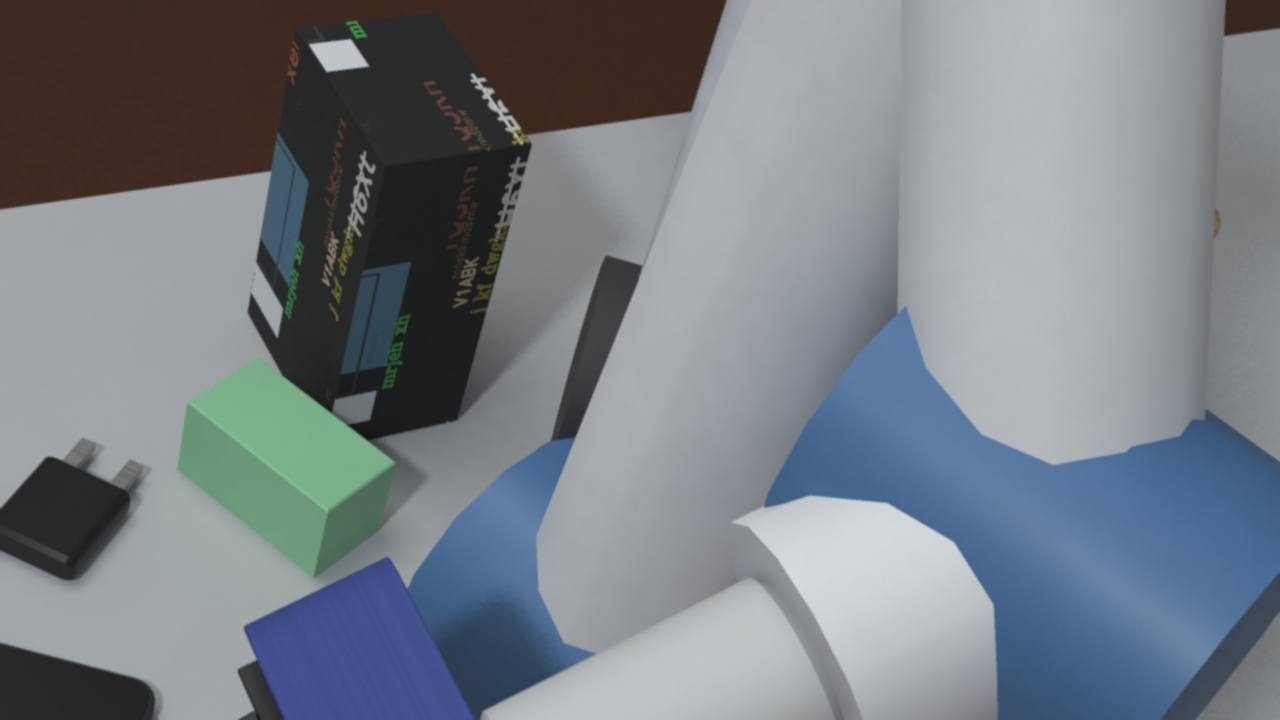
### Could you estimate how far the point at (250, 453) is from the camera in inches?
33.7 in.

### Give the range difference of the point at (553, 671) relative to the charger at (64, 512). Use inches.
-7.6 in.

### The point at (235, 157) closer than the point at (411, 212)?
No.

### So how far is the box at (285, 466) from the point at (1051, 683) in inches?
17.0 in.

